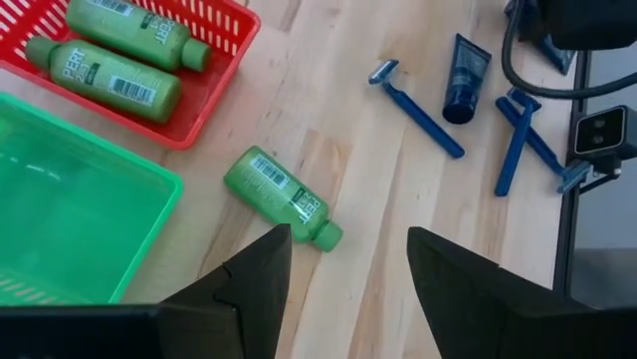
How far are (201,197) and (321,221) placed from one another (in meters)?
0.092

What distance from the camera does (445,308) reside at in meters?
0.081

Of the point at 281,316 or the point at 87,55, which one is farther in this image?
the point at 87,55

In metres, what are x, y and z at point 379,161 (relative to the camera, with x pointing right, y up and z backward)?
(0.052, 0.019, -0.287)

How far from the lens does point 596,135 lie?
1.043 feet

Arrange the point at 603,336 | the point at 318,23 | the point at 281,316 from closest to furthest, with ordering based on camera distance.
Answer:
the point at 603,336, the point at 281,316, the point at 318,23

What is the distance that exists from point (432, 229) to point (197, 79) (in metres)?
0.237

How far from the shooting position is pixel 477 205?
0.996 ft

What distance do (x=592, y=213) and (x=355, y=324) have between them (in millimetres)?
280

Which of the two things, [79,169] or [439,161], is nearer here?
[79,169]

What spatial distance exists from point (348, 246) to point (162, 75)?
192 millimetres

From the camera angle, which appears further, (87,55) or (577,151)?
(577,151)

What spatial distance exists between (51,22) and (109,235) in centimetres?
16.1

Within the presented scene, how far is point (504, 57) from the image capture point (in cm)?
31.6

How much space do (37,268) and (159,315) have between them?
0.254m

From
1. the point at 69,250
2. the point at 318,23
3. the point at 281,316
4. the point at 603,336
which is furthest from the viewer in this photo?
the point at 318,23

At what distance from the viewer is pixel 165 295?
22.0cm

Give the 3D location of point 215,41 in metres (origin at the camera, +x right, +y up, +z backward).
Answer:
(-0.085, 0.114, -0.258)

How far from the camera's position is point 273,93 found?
274mm

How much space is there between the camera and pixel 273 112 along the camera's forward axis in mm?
270

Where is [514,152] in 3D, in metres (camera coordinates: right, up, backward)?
(0.188, 0.030, -0.312)

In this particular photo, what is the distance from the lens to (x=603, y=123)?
316 millimetres

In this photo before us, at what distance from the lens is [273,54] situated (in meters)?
0.281
